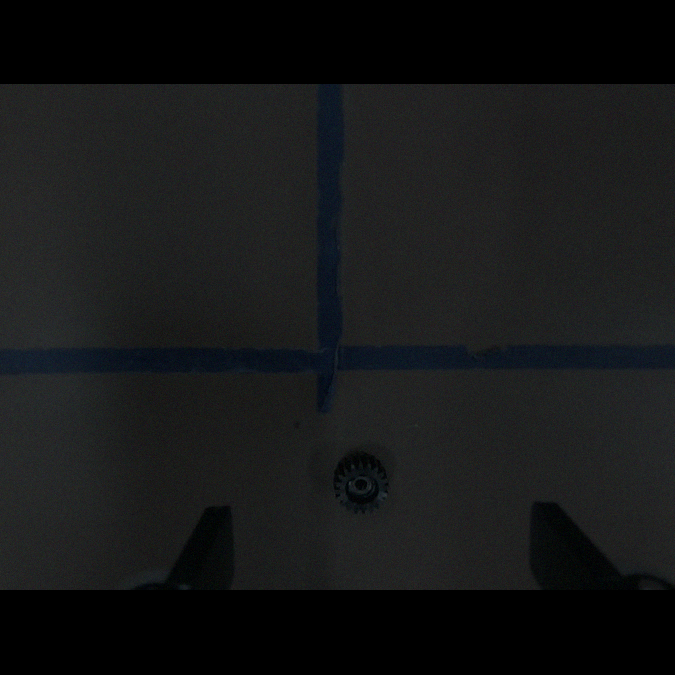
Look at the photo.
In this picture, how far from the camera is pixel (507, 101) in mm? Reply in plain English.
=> The depth of pixel (507, 101) is 180mm.
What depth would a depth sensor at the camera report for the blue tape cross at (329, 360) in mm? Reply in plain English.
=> From the lens, the blue tape cross at (329, 360) is about 195mm away.
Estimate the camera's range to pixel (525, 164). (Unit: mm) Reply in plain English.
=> The distance from the camera to pixel (525, 164) is 184mm.
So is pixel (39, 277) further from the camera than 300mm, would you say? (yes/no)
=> no
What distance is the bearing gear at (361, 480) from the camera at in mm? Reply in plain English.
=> The range from the camera to the bearing gear at (361, 480) is 199mm.
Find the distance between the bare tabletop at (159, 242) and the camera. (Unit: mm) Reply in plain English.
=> The bare tabletop at (159, 242) has a depth from the camera of 185mm.
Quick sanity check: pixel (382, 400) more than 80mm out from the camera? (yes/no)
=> yes
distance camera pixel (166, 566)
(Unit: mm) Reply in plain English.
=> The distance between the lens and pixel (166, 566) is 209mm.
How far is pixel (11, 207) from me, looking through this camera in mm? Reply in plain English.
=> Pixel (11, 207) has a depth from the camera of 181mm.
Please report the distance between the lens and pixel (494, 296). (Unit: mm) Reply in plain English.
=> The distance between the lens and pixel (494, 296) is 193mm.
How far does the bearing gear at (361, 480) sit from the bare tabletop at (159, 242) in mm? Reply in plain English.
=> The real-world distance between the bare tabletop at (159, 242) and the bearing gear at (361, 480) is approximately 122mm.
